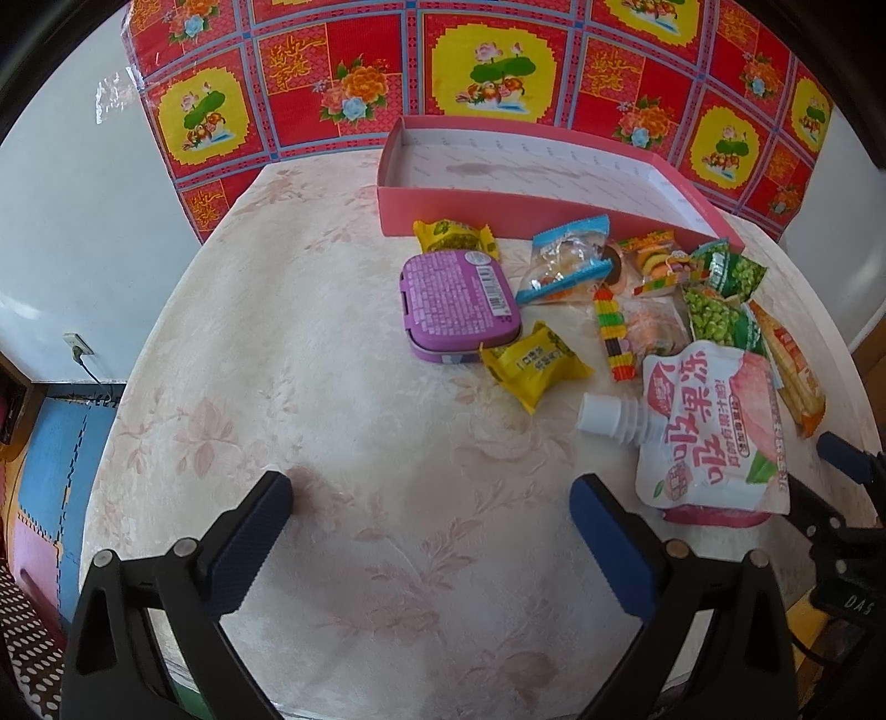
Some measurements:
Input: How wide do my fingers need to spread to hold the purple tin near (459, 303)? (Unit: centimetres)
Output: 4.8 cm.
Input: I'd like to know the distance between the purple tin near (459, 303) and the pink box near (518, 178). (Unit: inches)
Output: 6.8 in.
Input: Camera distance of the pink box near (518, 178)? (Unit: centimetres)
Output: 23.4 cm.
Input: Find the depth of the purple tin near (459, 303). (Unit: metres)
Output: 0.138 m.
